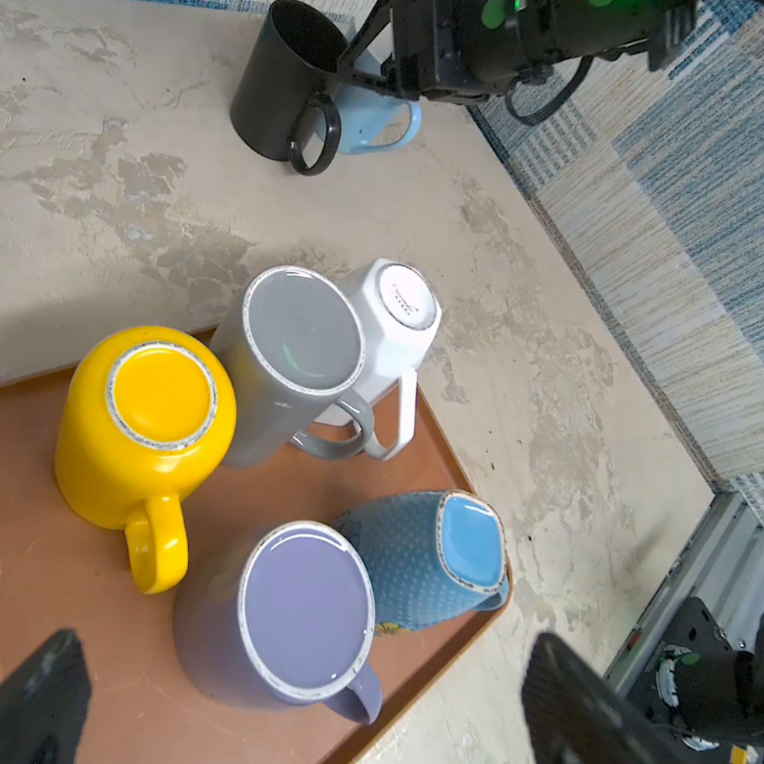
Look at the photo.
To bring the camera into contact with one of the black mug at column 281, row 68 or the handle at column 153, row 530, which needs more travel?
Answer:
The black mug.
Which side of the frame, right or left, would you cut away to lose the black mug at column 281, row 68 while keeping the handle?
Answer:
Right.
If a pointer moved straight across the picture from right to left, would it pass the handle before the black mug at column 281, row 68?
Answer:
No.
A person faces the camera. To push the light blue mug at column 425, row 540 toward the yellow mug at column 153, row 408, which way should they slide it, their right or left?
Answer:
Right.
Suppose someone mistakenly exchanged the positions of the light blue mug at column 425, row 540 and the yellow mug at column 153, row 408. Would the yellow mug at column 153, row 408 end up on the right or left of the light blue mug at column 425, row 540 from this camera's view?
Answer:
Right.
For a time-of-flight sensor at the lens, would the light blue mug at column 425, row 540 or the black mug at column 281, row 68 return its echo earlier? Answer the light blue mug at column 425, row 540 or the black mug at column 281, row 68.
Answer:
The light blue mug.
